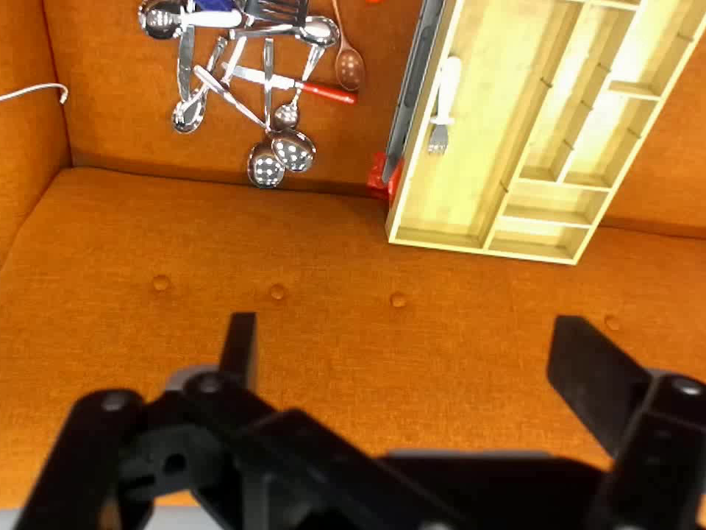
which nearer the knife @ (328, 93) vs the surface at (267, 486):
the surface at (267, 486)
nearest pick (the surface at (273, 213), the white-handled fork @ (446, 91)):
the white-handled fork @ (446, 91)
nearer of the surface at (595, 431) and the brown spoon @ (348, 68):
the surface at (595, 431)
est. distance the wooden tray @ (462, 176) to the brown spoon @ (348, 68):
23 cm
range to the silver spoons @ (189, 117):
85 cm
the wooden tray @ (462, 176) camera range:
80 cm
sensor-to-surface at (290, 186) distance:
94 cm
